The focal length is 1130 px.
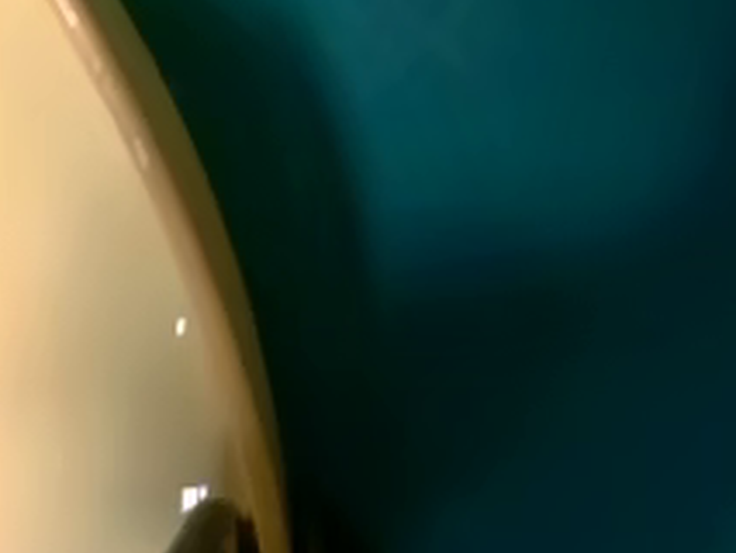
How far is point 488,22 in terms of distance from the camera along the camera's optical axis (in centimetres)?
7.9

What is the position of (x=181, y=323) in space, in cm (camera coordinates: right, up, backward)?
(-1.5, -0.4, -8.9)

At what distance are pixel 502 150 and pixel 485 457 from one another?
2.6 cm

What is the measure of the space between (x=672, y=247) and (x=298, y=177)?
2.8 cm

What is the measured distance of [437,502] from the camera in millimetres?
96

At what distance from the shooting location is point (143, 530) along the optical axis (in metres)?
0.098

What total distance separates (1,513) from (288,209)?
41 mm

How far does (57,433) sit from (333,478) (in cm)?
2.4

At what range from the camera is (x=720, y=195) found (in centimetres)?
8.1

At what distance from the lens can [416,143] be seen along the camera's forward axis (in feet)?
0.276

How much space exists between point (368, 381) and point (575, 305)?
0.059 feet

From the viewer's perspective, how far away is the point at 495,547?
96mm

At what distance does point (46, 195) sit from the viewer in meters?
0.088

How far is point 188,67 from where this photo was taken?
0.279 ft

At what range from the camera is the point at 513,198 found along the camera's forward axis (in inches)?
3.31

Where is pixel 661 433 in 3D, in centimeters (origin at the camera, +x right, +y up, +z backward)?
(2.2, -1.2, -8.9)

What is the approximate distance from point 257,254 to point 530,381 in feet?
0.077

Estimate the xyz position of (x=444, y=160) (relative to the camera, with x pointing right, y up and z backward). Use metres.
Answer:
(0.005, 0.009, -0.084)
